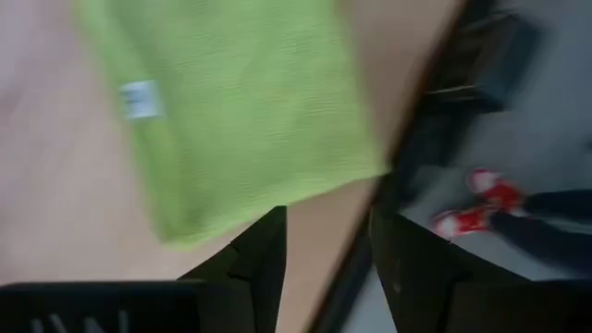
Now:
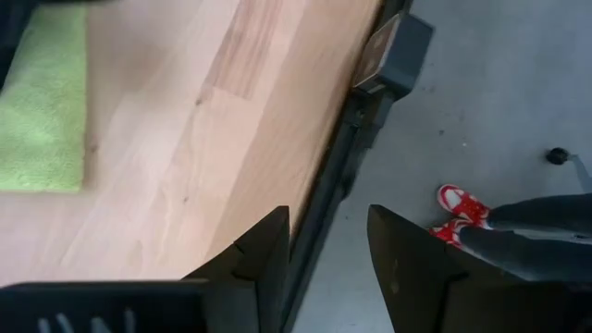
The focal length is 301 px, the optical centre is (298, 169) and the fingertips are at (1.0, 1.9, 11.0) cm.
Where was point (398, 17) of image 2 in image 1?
[509, 18]
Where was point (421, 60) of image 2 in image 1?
[520, 70]
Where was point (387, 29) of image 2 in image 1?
[488, 30]
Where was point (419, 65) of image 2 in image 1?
[517, 74]
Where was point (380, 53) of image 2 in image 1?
[476, 61]
